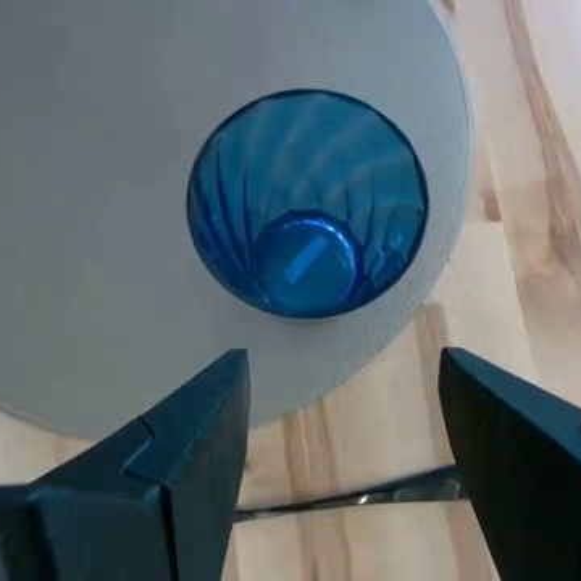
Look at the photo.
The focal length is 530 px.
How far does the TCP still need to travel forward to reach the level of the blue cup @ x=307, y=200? 19.5 centimeters
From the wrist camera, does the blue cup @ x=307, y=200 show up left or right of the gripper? left
